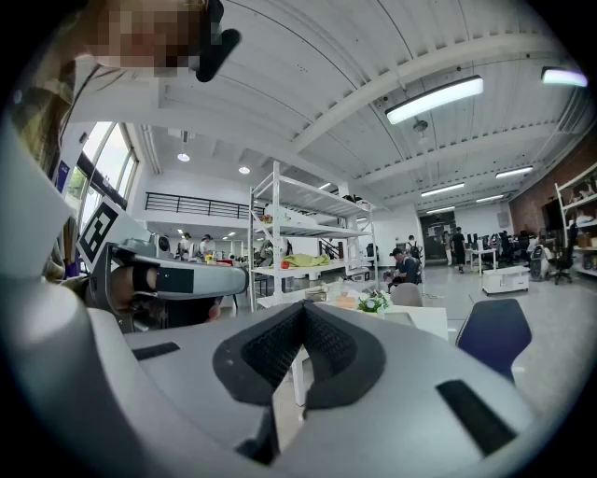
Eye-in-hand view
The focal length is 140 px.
what depth is the surface at (287,148) at
Measure in meters. Format: JSON
=> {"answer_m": 2.01}
The surface at (411,161) to the surface at (311,208), how far (meters)? Format: JSON
=> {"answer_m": 2.38}
How far away does the surface at (396,317) sit from the point where this was shot (meters)? Format: JSON
=> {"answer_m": 0.62}
How far away does the surface at (325,266) sit from the point where this was shot (meters)? Format: JSON
=> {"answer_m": 1.45}
What distance separates the surface at (340,148) from the camera (meters)? Format: JSON
=> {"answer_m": 2.28}
How far is the surface at (411,161) from me, looking through this camera (meters)? Format: JSON
=> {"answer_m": 2.28}
How far is the surface at (402,147) from where the picture was taken (meters)? Format: JSON
=> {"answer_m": 2.07}
